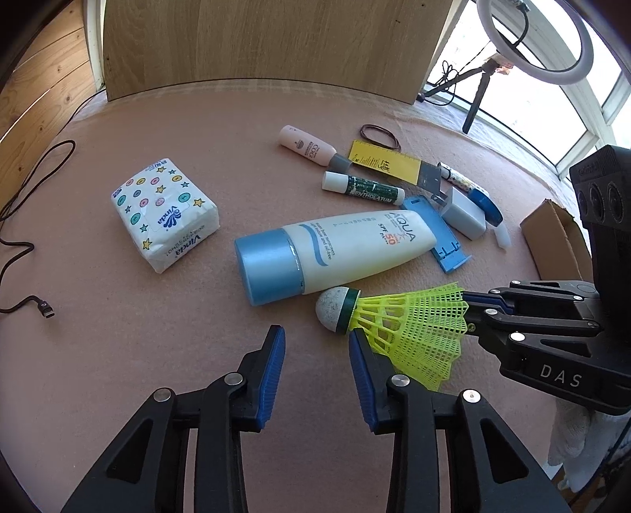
(1) Please tell me the depth of the sunscreen bottle at (334, 252) as seen from the camera. [cm] Roughly is fine.
Solution: 13
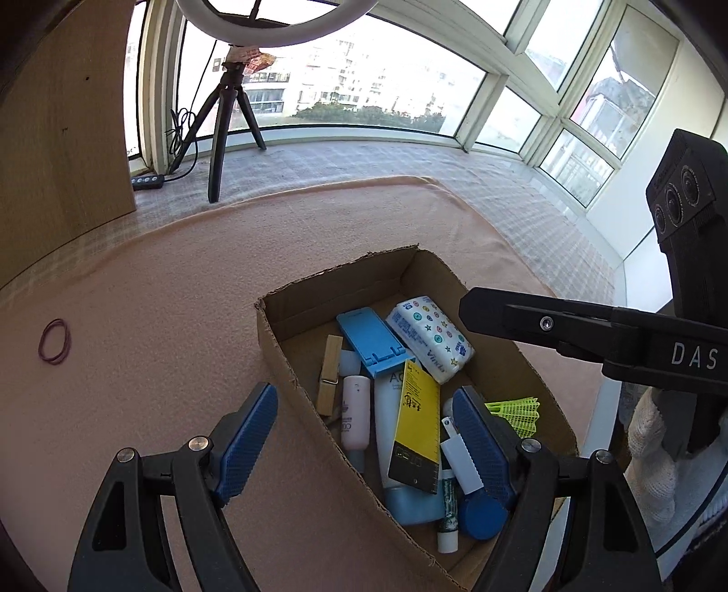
(2) Please tell me the depth of the surface at (531, 268) as seen from the camera. [cm] Roughly is fine.
Solution: 45
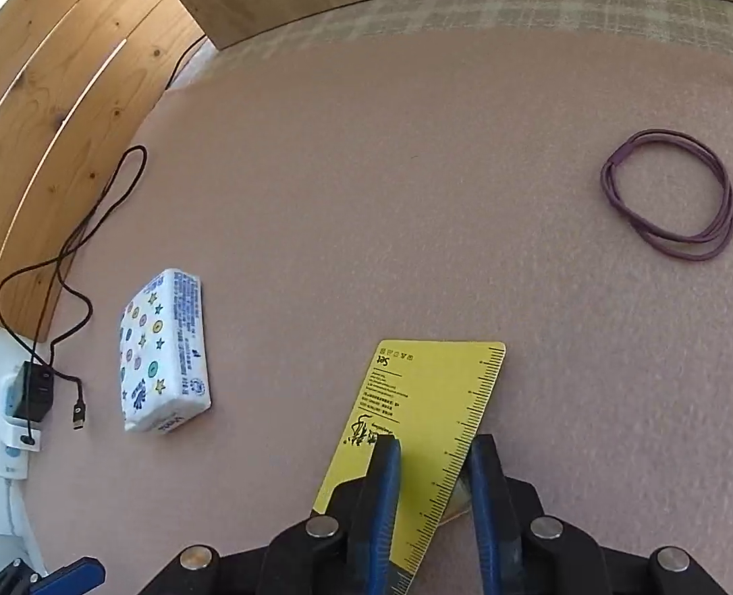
(3) Please tell me the depth of the yellow ruler card at (425, 406) as seen from the camera. [cm] Roughly is fine.
Solution: 12
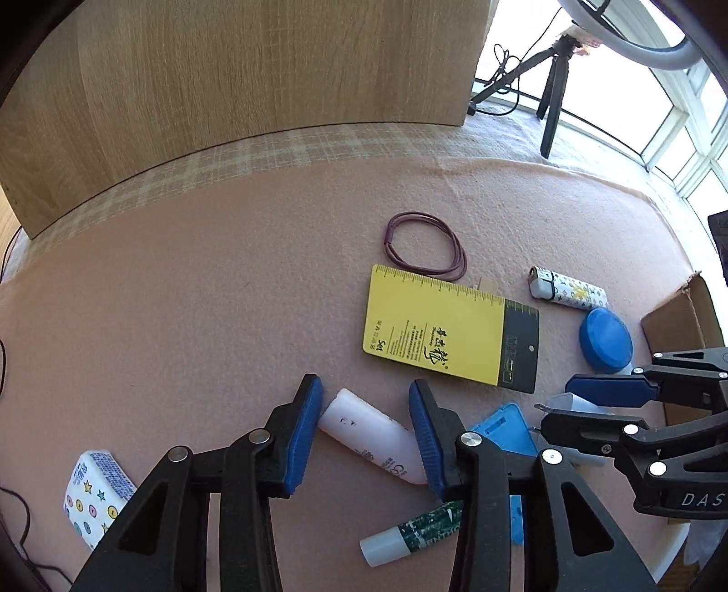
(4) Please tell me the depth of the surface at (280, 399) as seen from the camera. [cm] Roughly is fine.
Solution: 12
